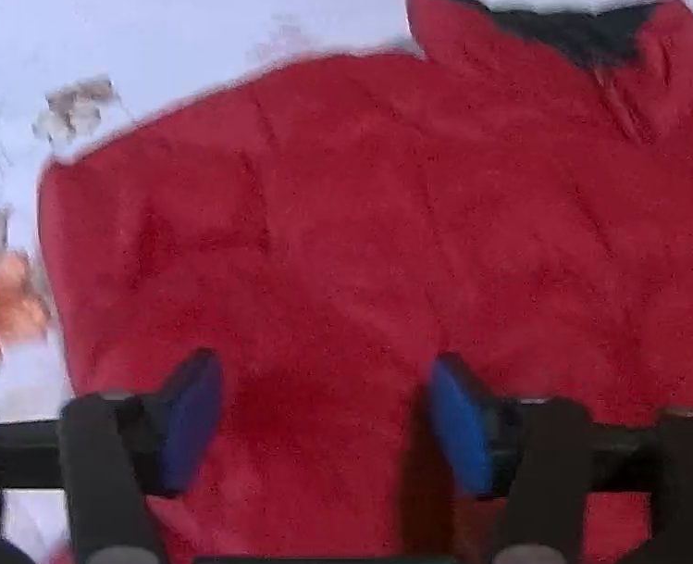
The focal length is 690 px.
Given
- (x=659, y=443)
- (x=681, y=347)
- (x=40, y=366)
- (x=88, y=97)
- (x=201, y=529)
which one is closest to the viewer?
(x=659, y=443)

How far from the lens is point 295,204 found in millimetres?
218

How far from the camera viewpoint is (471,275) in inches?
7.85

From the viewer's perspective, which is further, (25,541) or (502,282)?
(502,282)

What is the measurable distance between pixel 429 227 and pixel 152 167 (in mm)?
94

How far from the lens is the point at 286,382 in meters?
0.174

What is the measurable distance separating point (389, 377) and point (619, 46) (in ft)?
0.792

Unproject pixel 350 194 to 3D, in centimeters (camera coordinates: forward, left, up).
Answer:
(22.2, -0.1, 2.8)

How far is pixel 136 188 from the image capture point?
0.215 m

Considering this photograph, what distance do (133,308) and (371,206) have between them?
8.2 cm

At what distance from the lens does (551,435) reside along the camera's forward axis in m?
0.094

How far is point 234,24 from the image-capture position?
0.353m

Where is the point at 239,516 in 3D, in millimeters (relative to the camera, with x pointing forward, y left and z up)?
(154, 24, -55)

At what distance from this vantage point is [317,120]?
10.01 inches

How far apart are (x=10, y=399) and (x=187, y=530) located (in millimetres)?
79

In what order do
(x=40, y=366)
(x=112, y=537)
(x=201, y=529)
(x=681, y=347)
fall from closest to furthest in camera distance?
(x=112, y=537) < (x=201, y=529) < (x=681, y=347) < (x=40, y=366)

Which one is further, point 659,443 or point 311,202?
point 311,202

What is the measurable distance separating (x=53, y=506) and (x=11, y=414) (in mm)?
34

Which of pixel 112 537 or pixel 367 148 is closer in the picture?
pixel 112 537

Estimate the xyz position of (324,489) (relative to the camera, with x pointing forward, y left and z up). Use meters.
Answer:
(0.158, 0.005, -0.049)

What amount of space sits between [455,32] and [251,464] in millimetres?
215

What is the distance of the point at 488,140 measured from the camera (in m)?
0.252

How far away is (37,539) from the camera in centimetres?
16.3
